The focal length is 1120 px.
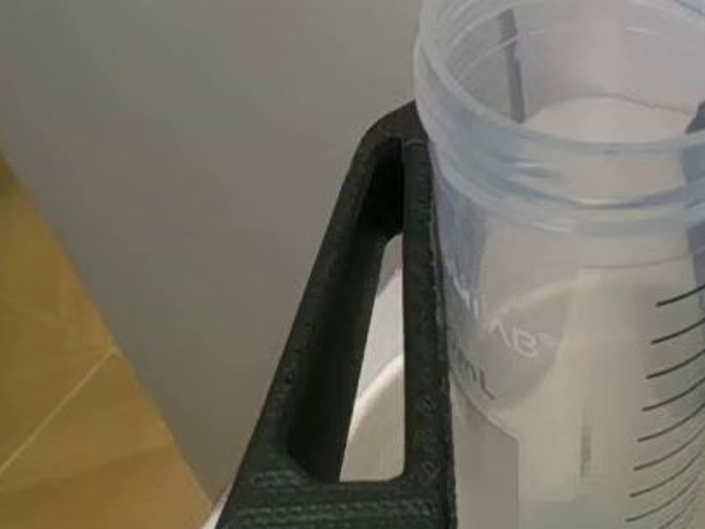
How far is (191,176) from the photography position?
0.60 metres

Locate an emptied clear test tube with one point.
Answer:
(603, 287)

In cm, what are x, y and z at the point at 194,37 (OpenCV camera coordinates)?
(-6.7, -9.9, 49.0)

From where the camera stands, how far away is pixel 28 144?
75.3cm

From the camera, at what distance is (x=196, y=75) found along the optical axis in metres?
0.52

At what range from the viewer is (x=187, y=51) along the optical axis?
504 mm

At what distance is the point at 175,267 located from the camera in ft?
2.37

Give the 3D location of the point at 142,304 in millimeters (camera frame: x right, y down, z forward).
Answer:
(-147, 27, 832)

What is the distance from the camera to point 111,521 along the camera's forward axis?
1.15 meters

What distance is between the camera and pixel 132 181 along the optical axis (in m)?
0.67

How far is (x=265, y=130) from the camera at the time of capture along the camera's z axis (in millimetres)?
507
